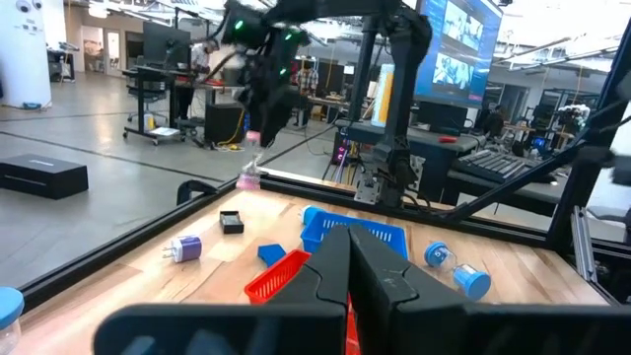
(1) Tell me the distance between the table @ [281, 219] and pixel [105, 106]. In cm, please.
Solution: Roughly 598.9 centimeters in a straight line.
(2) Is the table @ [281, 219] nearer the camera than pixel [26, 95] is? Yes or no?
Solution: Yes
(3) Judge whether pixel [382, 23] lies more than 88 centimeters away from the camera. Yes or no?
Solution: No
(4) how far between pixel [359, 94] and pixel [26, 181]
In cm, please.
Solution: I'd say 268.4 centimeters.
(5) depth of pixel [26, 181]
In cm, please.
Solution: Around 239.5 centimeters.
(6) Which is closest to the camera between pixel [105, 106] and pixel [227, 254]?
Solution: pixel [227, 254]
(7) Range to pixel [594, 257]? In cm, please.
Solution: That's 65.8 centimeters.
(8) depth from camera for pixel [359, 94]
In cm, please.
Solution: 117.6 centimeters or so.
